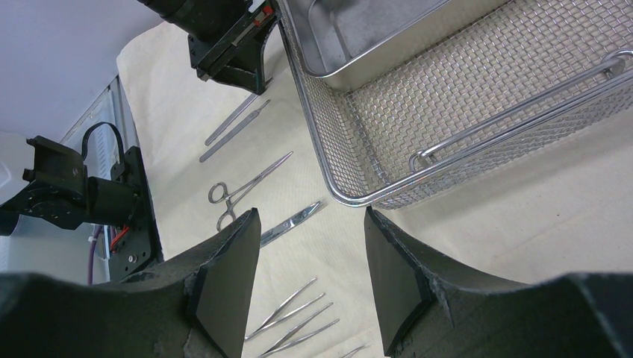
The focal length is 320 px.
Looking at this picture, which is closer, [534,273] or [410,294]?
[410,294]

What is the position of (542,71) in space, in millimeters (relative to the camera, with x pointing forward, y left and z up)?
(238, -169, 81)

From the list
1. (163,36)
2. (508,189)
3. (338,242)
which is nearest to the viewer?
(508,189)

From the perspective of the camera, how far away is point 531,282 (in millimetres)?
210

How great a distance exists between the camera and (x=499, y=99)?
24.9 centimetres

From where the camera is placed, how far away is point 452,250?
239 millimetres

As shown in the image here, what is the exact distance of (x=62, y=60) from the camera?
1.876ft

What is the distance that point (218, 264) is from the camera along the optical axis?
8.6 centimetres

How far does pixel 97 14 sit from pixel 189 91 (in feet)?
0.778

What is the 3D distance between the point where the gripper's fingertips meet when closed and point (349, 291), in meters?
0.149

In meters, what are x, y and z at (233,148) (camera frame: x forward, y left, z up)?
(0.396, 0.100, 0.039)

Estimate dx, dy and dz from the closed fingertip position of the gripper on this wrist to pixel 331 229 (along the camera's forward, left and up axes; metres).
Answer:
(0.147, -0.017, -0.028)

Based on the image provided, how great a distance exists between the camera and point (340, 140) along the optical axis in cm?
28.3

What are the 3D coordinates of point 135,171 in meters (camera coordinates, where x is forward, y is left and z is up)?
(0.482, 0.270, 0.014)

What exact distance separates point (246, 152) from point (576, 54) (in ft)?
1.028

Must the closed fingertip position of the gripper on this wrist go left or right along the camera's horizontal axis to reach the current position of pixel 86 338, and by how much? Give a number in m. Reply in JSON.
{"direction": "left", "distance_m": 0.028}

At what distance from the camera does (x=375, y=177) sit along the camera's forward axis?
28.6 centimetres

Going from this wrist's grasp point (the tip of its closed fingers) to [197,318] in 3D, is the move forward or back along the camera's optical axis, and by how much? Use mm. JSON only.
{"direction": "back", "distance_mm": 79}

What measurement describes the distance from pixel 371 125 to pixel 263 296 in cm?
19.6

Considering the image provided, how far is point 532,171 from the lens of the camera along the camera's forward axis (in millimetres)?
225

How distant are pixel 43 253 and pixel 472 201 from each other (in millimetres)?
725

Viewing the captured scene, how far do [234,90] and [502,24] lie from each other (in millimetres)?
304

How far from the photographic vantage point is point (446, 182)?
238mm

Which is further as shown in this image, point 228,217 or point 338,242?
point 228,217

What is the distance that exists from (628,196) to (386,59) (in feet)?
0.648

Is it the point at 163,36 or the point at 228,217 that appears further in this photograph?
the point at 163,36

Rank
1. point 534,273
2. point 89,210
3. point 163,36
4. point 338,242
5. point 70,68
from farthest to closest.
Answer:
point 70,68, point 163,36, point 89,210, point 338,242, point 534,273
